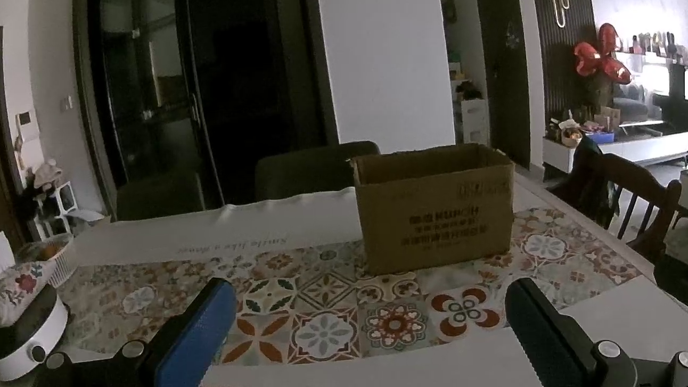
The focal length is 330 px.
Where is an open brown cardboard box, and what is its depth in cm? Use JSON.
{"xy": [434, 209], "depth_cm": 44.8}
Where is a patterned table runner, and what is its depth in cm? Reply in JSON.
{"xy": [321, 315], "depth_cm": 41.6}
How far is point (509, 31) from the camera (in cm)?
270.3
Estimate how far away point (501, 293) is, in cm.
40.3
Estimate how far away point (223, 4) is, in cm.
143.1
